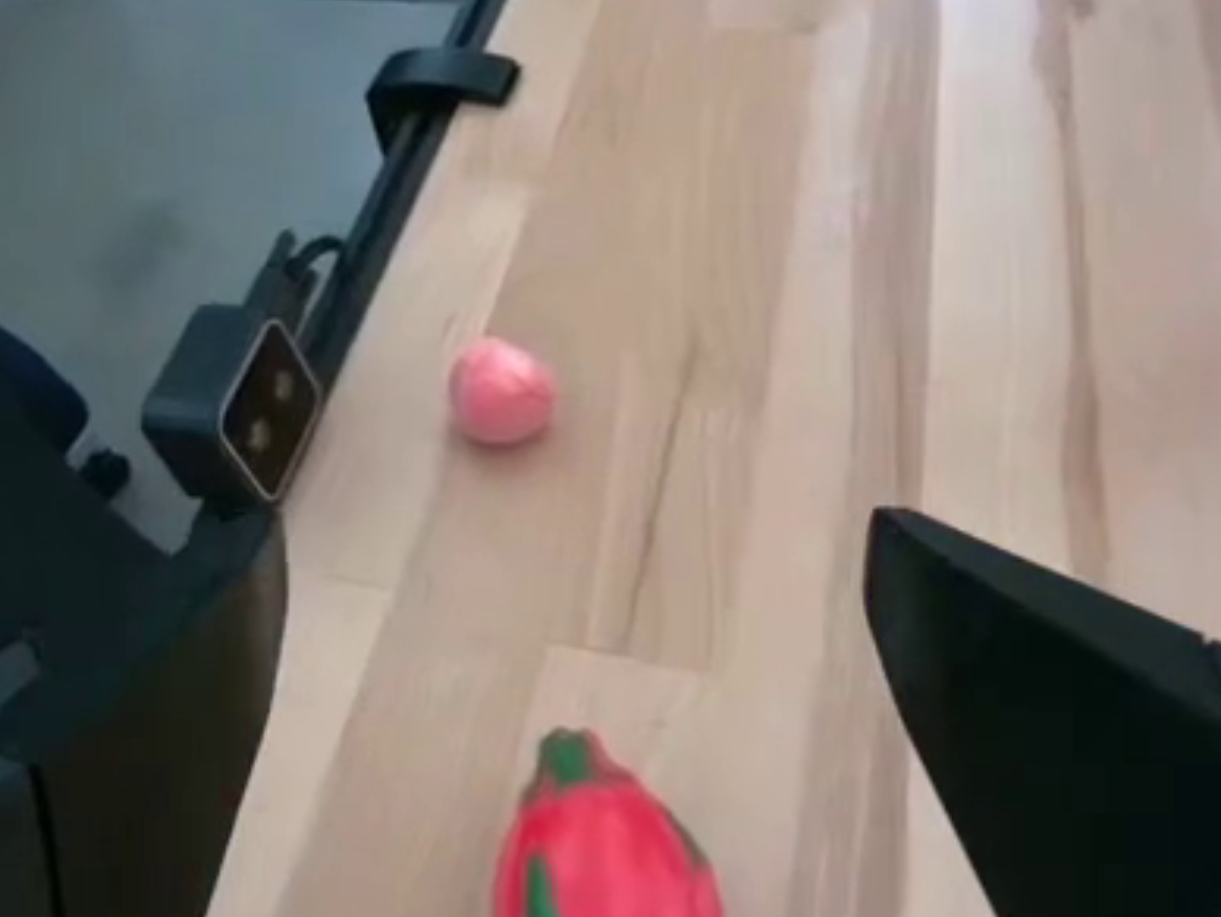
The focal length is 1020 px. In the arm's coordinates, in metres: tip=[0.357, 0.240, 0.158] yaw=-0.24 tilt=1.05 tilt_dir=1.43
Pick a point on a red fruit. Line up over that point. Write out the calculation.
Red fruit: at (604, 862)
Spot straight below the gripper: (627, 849)
Error right in the image: about -0.005 m
Error up in the image: about -0.002 m
Image right, in the arm's axes = (cos(yaw), sin(yaw)) = (cos(-0.24), sin(-0.24)) = (0.971, -0.238)
Image up, in the arm's axes = (-sin(yaw), cos(yaw)) = (0.238, 0.971)
Move = error right * image right + error up * image up = -0.005 * (0.971, -0.238) + (-0.002) * (0.238, 0.971) = (-0.005, -0.001) m
Goal = tip + move = (0.357, 0.240) + (-0.005, -0.001) = (0.352, 0.239) m
Length of the move = sqrt((-0.005)^2 + (-0.001)^2) = 0.005 m
Lined up already (within 0.02 m)? 0.005 < 0.02, so yes
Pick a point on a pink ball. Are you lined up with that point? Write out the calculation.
Pink ball: at (497, 390)
Spot straight below the gripper: (627, 849)
Error right in the image: about -0.027 m
Error up in the image: about 0.132 m
Image right, in the arm's axes = (cos(yaw), sin(yaw)) = (cos(-0.24), sin(-0.24)) = (0.971, -0.238)
Image up, in the arm's axes = (-sin(yaw), cos(yaw)) = (0.238, 0.971)
Move = error right * image right + error up * image up = -0.027 * (0.971, -0.238) + 0.132 * (0.238, 0.971) = (0.005, 0.135) m
Goal = tip + move = (0.357, 0.240) + (0.005, 0.135) = (0.362, 0.375) m
Length of the move = sqrt(0.005^2 + 0.135^2) = 0.135 m
Lined up (within 0.02 m)? 0.135 >= 0.02, so no
